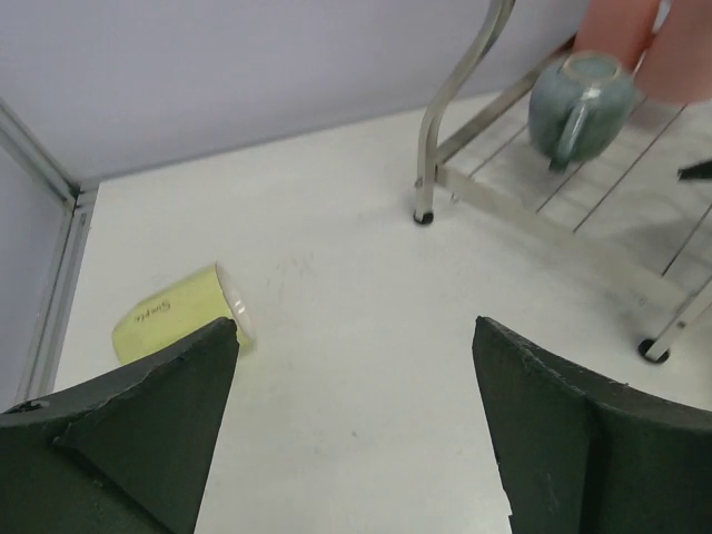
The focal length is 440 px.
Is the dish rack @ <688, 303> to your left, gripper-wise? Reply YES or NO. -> NO
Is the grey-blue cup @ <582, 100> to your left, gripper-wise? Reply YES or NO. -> NO
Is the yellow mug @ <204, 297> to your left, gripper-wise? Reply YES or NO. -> YES
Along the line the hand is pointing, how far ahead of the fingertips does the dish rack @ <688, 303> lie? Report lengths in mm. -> Counting only the direction the gripper points, the dish rack @ <688, 303> is ahead of the jaw tips by 125 millimetres.
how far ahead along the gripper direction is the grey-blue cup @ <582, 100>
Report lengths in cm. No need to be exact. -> Moving straight along its axis, the tool tip reaches the level of the grey-blue cup @ <582, 100> after 31 centimetres.
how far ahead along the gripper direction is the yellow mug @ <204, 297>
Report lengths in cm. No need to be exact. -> To be level with the yellow mug @ <204, 297>, the gripper must still advance 14 centimetres.
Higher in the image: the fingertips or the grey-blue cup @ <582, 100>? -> In the image, the grey-blue cup @ <582, 100> appears higher than the fingertips.
